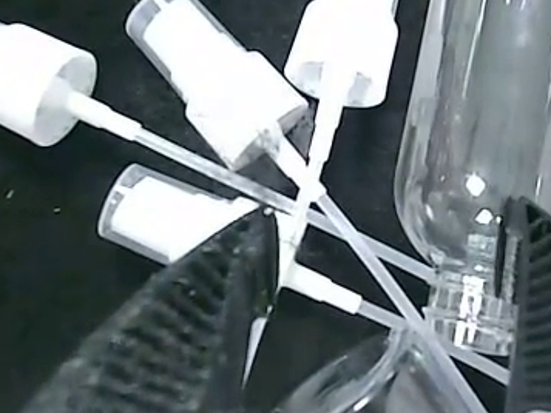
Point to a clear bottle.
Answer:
(519,39)

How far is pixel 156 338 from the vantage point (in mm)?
104

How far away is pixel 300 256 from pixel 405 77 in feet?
0.183

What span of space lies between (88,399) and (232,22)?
0.393 feet

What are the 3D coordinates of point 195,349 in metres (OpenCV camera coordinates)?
(-0.011, 0.020, 0.103)

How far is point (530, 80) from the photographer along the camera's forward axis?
14.4 centimetres

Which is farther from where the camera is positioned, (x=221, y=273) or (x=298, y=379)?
(x=298, y=379)

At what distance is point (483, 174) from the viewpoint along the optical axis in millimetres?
146

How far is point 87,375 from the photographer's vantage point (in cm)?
9.7

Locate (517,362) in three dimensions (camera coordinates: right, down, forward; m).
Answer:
(0.032, 0.021, 0.094)

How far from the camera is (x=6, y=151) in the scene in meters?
0.186

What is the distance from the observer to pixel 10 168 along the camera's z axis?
0.186 m

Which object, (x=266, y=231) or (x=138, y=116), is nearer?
(x=266, y=231)

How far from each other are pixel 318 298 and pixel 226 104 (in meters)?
0.052

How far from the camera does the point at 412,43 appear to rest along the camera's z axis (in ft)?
0.610

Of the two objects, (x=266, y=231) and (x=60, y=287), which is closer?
(x=266, y=231)

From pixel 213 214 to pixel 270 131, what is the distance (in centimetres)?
2.4

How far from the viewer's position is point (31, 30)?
0.174 m
